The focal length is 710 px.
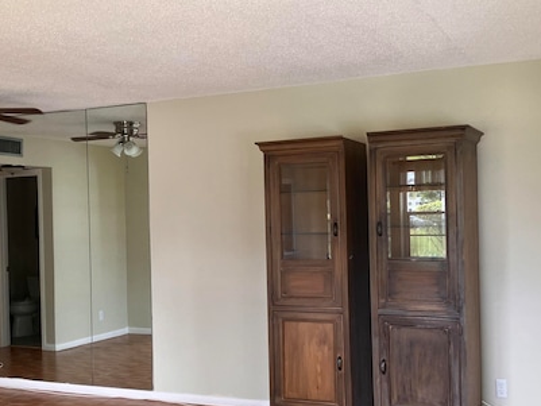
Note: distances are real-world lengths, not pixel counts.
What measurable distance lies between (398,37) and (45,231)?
3.95 metres

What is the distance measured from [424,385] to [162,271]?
235cm

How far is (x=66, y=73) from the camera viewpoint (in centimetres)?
458

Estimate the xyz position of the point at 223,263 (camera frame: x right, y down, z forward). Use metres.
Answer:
(-0.36, 0.46, 5.36)

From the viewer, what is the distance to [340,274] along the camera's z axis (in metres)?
4.43

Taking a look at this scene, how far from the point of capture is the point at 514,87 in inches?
176

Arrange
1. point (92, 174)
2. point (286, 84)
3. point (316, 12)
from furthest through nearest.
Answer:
1. point (92, 174)
2. point (286, 84)
3. point (316, 12)

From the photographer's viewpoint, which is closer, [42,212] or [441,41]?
[441,41]

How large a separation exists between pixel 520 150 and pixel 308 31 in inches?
65.6

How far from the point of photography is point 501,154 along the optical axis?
449 centimetres

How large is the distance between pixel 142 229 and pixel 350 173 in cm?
205

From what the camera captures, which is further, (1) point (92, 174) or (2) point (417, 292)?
(1) point (92, 174)

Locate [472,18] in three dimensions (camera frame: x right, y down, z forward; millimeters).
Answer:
(985, -898, 3487)

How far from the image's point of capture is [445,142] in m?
4.11

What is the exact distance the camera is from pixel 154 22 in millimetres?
3441

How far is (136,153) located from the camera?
5.80 meters

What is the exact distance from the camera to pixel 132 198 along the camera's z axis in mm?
5842

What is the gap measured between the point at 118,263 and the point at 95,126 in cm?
120

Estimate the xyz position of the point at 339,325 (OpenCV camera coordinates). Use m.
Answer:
(0.43, 0.77, 4.43)

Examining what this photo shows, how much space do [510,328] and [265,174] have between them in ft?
6.07

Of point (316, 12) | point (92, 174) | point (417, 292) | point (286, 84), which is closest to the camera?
point (316, 12)

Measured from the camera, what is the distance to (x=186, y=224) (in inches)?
217

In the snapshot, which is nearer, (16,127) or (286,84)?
(286,84)
